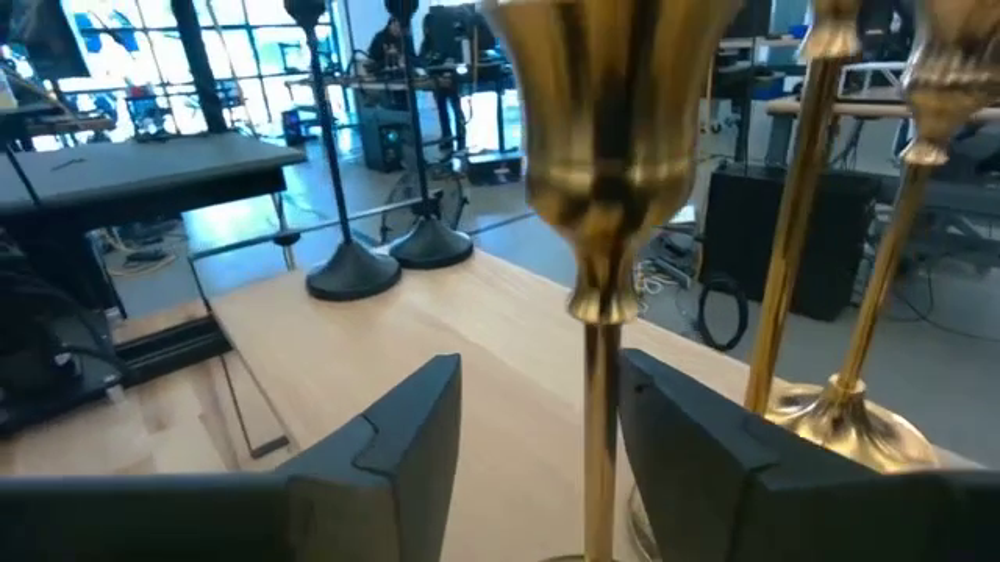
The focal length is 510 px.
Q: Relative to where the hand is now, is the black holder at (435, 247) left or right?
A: Left
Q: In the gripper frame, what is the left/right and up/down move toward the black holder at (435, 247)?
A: Left: 0.058 meters, down: 0.057 meters
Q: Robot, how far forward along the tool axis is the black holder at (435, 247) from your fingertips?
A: Approximately 0.279 meters
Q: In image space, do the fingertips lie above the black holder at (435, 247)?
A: No
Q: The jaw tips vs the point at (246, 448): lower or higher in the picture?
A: Higher
